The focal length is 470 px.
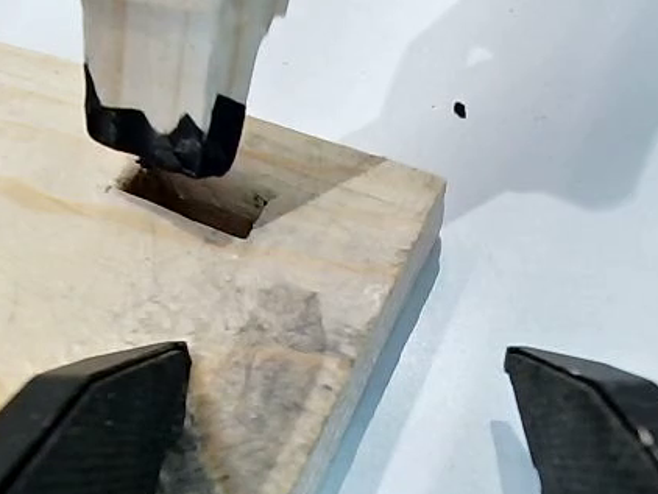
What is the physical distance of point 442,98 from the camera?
0.560 ft

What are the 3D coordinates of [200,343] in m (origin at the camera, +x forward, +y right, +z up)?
(0.097, -0.027, -0.020)

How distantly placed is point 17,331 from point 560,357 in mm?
112

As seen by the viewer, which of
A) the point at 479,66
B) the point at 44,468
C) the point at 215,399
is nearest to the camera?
the point at 44,468

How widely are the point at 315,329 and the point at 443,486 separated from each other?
4.7 centimetres

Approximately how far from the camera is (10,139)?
0.441 feet

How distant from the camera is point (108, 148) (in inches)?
5.14

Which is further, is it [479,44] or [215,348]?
[479,44]

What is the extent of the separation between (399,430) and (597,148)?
0.347 ft

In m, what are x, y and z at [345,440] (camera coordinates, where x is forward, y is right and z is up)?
(0.110, 0.004, -0.047)

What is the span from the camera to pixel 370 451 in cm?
10.7

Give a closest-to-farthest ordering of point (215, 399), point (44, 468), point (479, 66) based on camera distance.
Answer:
point (44, 468), point (215, 399), point (479, 66)

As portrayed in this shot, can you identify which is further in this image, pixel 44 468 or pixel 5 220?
pixel 5 220

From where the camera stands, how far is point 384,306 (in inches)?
3.93

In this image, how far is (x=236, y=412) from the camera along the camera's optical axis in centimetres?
8.8

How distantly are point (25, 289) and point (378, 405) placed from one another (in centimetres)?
8.6

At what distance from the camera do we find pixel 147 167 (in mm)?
128

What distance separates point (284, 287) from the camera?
103 millimetres

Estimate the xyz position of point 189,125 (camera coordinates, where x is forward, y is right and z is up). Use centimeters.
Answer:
(11.4, -3.2, 2.7)

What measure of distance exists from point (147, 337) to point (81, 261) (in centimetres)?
2.7

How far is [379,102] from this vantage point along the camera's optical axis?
173 millimetres
